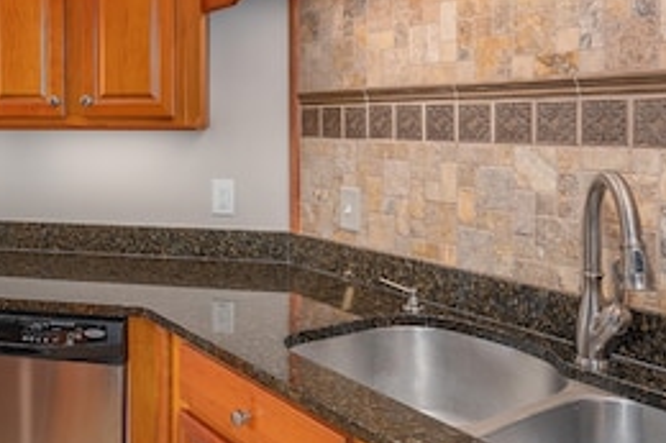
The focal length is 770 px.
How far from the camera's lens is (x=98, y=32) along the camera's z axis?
2.20 meters

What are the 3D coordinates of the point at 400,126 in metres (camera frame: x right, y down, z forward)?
(0.16, -0.24, 1.94)

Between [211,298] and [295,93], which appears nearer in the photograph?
[211,298]

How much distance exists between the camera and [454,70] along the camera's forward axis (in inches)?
69.8

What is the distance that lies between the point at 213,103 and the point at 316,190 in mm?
472

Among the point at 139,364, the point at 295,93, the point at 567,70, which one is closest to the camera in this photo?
the point at 567,70

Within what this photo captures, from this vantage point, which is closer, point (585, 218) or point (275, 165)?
point (585, 218)

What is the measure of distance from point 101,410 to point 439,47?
47.0 inches

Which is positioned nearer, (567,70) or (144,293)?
(567,70)

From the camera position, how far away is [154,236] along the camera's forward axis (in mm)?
2516

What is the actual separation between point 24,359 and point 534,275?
4.03ft

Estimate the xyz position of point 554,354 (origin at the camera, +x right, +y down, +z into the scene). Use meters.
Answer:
(0.40, 0.24, 1.47)

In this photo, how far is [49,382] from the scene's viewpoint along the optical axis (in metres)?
1.89

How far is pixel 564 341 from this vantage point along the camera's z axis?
5.05 ft

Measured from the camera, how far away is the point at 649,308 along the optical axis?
4.59 ft

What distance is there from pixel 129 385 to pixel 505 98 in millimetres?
1110

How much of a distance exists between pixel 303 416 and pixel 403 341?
0.46 metres

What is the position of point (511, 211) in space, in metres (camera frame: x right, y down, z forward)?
(0.37, -0.03, 1.66)

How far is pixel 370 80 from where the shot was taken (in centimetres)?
203

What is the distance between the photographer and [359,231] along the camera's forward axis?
2.11m

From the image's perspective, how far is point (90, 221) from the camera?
255cm

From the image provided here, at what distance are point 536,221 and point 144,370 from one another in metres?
0.98

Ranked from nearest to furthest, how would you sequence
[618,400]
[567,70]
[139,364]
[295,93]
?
[618,400] → [567,70] → [139,364] → [295,93]
